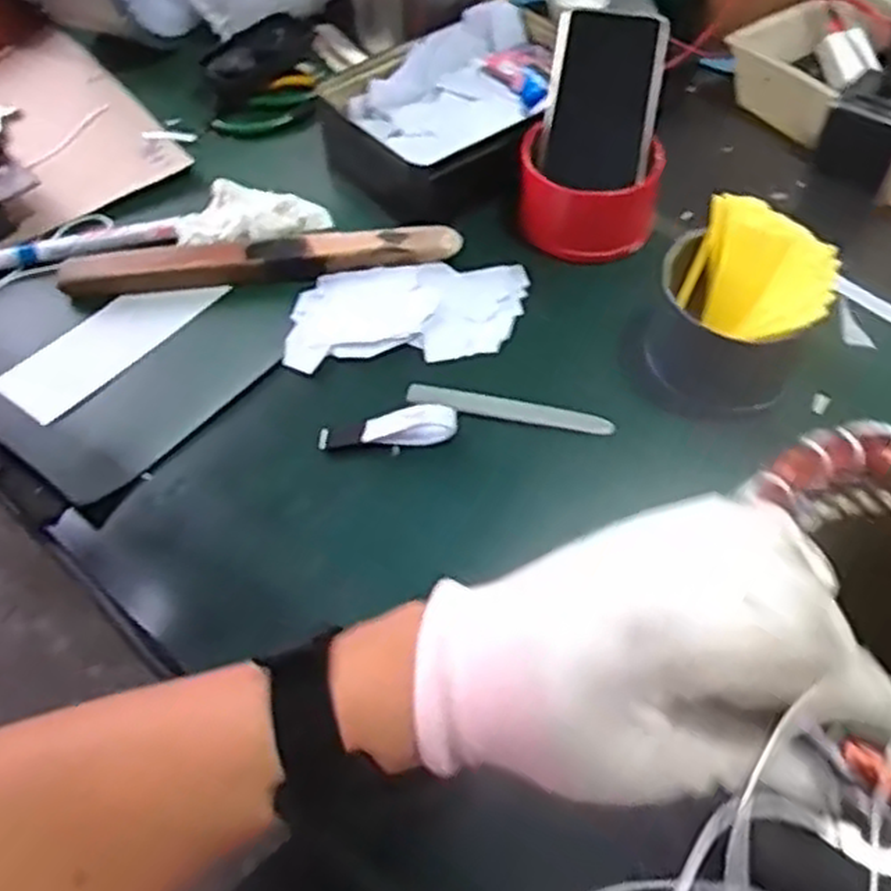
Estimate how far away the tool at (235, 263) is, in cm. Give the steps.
Edges: (56, 281), (463, 242)
Actual size across the view ≈ 28.9 cm
Apparent size = √((463 − 56)² + (281 − 242)²) = 409 px
Focal length ≈ 850 px
Depth = focal length × actual size ÷ apparent size = 850 × 28.9 ÷ 409 = 60.1 cm
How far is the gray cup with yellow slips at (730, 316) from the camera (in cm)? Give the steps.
Edges: (789, 216), (676, 400)
Actual size across the view ≈ 13.7 cm
Apparent size = √((789 − 676)² + (400 − 216)²) = 216 px
Depth = focal length × actual size ÷ apparent size = 850 × 13.7 ÷ 216 = 53.9 cm
